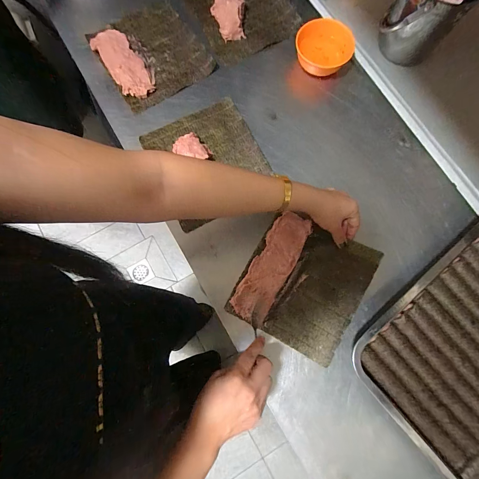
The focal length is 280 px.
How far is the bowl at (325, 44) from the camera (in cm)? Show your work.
Edges: (295, 46), (355, 46)
Real size ~ 11.3 cm
Size in pixels = 355 - 295 = 60 px
Depth = focal length * real size / size in pixels = 280 * 11.3 / 60 = 52.7 cm
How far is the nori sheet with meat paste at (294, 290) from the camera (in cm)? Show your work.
Edges: (353, 240), (297, 351)
Real size ~ 20.2 cm
Size in pixels = sqrt((353 - 297)**2 + (351 - 240)**2) = 124 px
Depth = focal length * real size / size in pixels = 280 * 20.2 / 124 = 45.6 cm
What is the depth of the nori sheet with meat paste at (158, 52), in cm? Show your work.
Edges: (124, 100), (210, 53)
Real size ~ 19.3 cm
Size in pixels = sqrt((210 - 124)**2 + (100 - 53)**2) = 98 px
Depth = focal length * real size / size in pixels = 280 * 19.3 / 98 = 55.1 cm
